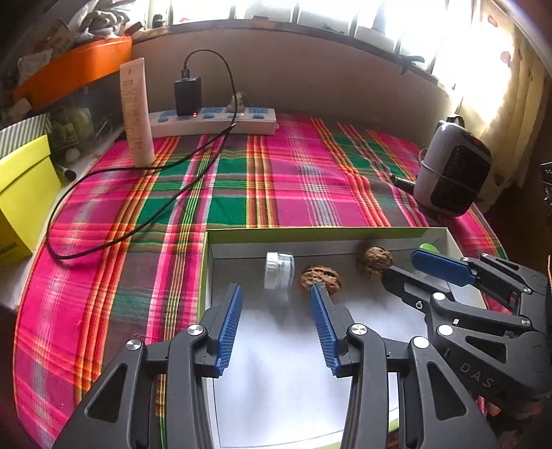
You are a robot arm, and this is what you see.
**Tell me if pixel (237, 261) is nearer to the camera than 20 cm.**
yes

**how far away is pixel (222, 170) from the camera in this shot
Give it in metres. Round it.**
Maybe 0.24 m.

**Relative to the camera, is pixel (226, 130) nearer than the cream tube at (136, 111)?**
no

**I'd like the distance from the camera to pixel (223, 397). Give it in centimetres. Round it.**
Estimated at 10 cm.

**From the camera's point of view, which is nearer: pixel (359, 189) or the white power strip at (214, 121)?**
Pretty sure it's pixel (359, 189).

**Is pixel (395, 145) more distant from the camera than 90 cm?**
no

